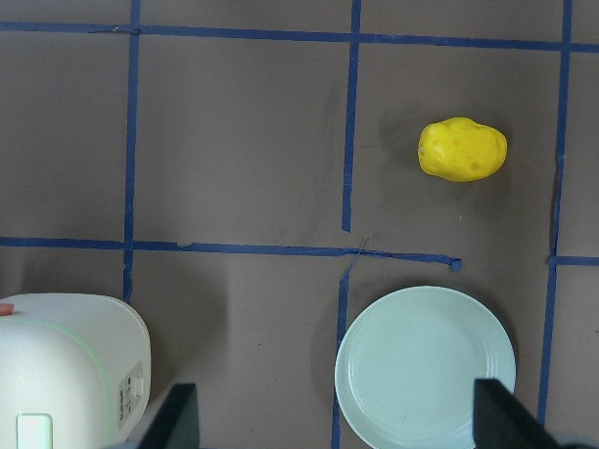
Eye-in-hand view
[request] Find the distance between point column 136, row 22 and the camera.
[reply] Close to 49.5cm.
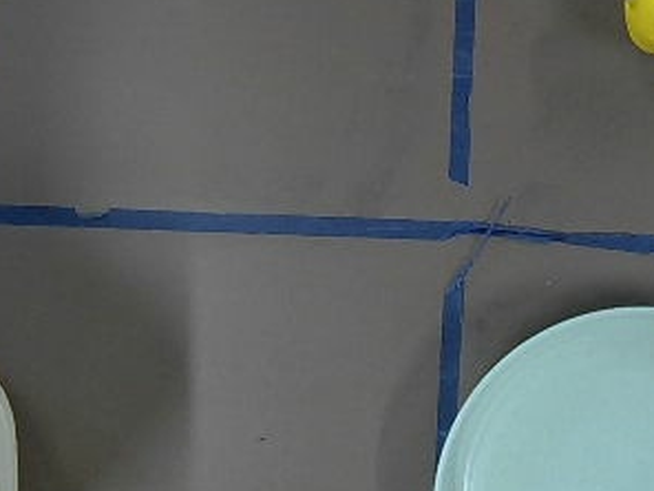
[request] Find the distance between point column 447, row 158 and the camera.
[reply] Close to 50.0cm.
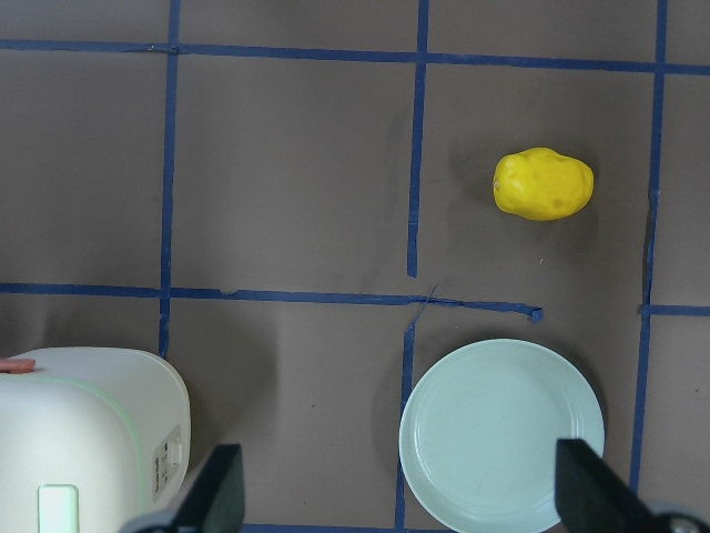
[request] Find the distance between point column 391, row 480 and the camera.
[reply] Close to 51.5cm.
